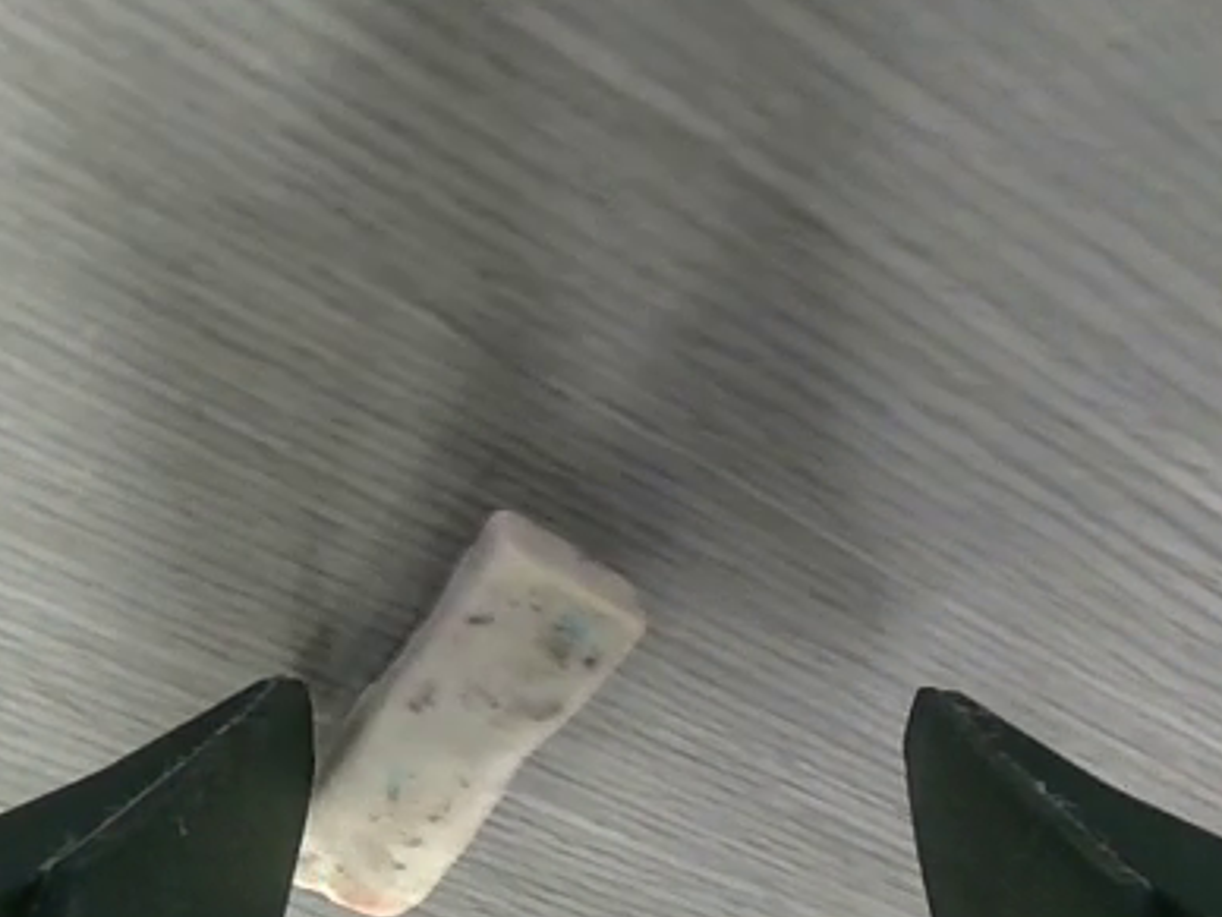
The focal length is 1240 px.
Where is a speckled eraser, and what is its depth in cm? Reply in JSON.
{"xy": [470, 713], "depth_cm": 14.9}
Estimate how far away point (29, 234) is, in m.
0.126
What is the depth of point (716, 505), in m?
0.153
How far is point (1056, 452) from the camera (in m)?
0.156
